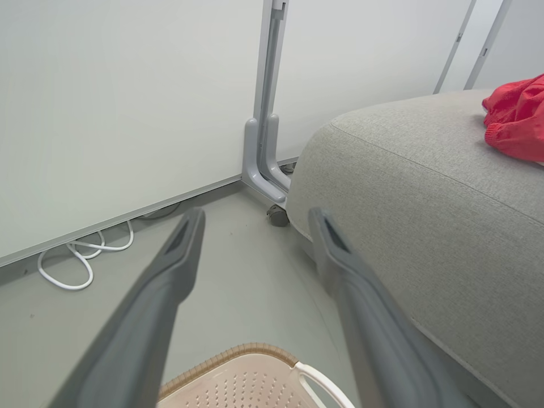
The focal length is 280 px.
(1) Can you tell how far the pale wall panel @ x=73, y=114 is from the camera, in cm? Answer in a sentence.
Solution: Measured from the camera, the pale wall panel @ x=73, y=114 is 44.0 centimetres away.
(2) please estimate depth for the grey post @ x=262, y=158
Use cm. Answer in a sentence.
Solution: The distance between the lens and the grey post @ x=262, y=158 is 82.4 centimetres.
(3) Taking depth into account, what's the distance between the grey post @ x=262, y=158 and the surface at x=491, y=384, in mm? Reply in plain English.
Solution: Straight-line distance, the grey post @ x=262, y=158 to the surface at x=491, y=384: 674 millimetres.
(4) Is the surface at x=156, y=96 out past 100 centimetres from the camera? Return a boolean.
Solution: False
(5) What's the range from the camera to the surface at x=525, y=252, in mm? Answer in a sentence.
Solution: Relative to the camera, the surface at x=525, y=252 sits at a depth of 297 millimetres.
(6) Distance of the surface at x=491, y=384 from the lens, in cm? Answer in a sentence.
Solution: The surface at x=491, y=384 lies at roughly 35.2 centimetres from the camera.
